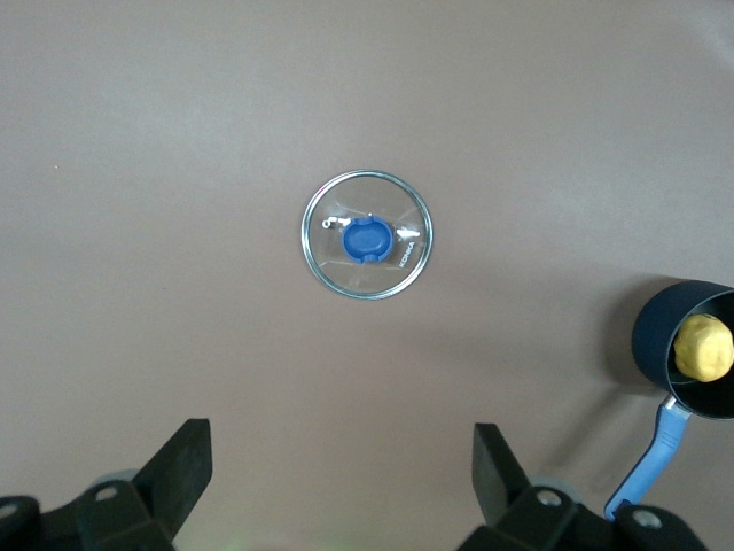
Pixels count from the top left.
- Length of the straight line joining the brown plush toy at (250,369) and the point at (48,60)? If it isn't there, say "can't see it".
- can't see it
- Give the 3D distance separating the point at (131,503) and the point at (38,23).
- About 67.4 centimetres.
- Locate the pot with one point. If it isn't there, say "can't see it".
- (668,348)
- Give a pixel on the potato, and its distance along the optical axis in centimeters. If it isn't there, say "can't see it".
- (701,348), 54.9 centimetres
